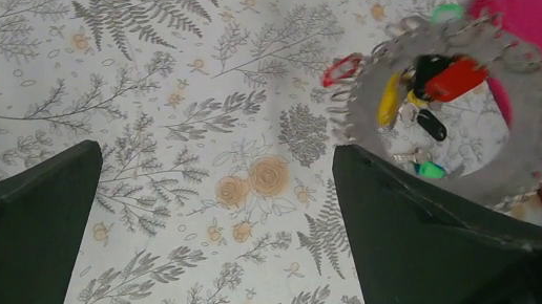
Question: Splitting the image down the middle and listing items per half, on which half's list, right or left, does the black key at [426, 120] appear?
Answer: Right

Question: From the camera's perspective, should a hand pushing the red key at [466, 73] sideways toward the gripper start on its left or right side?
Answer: Right

